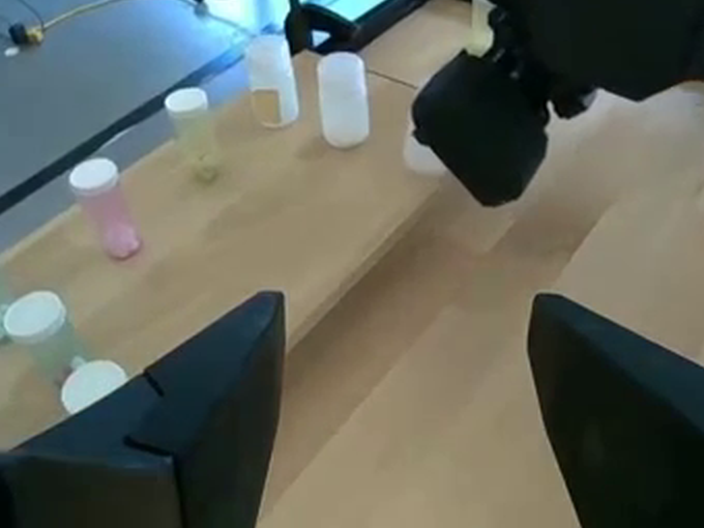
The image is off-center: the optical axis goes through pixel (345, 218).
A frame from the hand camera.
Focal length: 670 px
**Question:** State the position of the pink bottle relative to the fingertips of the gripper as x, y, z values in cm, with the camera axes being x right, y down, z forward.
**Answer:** (-15.3, -4.1, 27.0)

